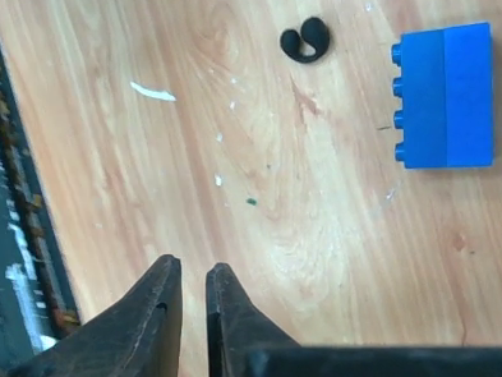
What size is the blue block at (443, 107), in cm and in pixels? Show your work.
Actual size ≈ 6.2 cm
Edges: (442, 29), (445, 166)
Size in the image = √((445 - 442)² + (166 - 29)²) = 137 px
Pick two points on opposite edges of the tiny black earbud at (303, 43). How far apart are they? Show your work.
Actual size ≈ 2.6 cm
Edges: (286, 53), (328, 30)
Size in the image = √((328 - 286)² + (53 - 30)²) = 48 px
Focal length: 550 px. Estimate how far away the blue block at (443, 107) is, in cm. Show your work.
Depth = focal length · actual size / size in the image = 550 · 6.2 / 137 = 24.9 cm
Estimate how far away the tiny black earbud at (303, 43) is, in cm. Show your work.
Depth = focal length · actual size / size in the image = 550 · 2.6 / 48 = 29.8 cm
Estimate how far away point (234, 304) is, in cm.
10.8
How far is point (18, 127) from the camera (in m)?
0.411
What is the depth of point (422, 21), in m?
0.281
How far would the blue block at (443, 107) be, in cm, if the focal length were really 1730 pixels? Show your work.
Depth = focal length · actual size / size in the image = 1730 · 6.2 / 137 = 78.3 cm
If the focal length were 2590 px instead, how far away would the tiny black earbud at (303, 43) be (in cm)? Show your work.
Depth = focal length · actual size / size in the image = 2590 · 2.6 / 48 = 140.3 cm
